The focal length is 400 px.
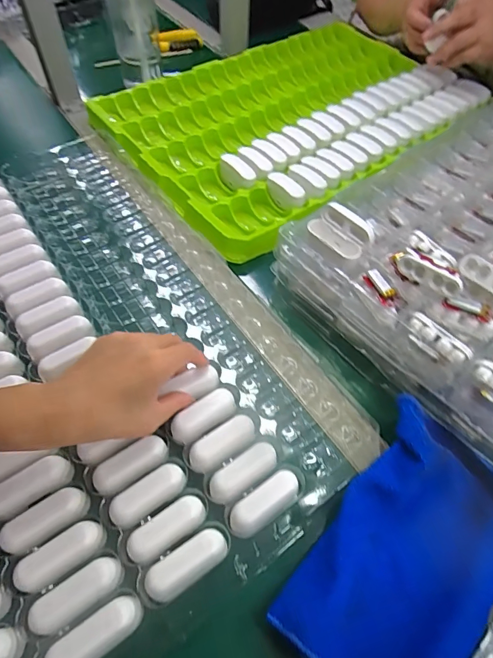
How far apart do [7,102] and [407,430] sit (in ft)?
2.990

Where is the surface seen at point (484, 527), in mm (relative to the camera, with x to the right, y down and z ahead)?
(188, 157, 311)

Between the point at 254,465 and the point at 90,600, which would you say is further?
the point at 254,465

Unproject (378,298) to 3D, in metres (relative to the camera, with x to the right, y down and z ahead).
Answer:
(0.128, -0.029, 0.388)

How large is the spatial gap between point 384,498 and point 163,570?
0.179 meters

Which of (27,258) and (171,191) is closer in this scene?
(27,258)

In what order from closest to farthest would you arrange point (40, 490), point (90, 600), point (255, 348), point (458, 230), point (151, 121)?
point (90, 600)
point (40, 490)
point (255, 348)
point (458, 230)
point (151, 121)

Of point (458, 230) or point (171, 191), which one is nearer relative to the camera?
point (458, 230)

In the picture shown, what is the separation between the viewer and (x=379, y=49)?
2.532 ft

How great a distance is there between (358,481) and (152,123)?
23.91 inches

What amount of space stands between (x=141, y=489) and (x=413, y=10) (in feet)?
2.485

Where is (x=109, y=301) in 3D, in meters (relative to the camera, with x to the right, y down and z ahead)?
(-0.153, -0.030, 0.460)

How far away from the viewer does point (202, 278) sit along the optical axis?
0.477m

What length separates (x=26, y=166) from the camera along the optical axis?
0.597m

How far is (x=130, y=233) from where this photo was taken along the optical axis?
52.5cm

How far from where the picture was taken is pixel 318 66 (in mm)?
743

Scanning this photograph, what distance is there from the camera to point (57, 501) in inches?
12.53

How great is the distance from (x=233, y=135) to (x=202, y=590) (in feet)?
2.040

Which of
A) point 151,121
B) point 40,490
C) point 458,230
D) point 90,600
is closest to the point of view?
point 90,600

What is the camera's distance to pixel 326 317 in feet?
1.431

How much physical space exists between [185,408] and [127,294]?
17.5cm

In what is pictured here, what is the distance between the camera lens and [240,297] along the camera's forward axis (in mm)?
454

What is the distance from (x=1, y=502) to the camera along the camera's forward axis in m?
0.319
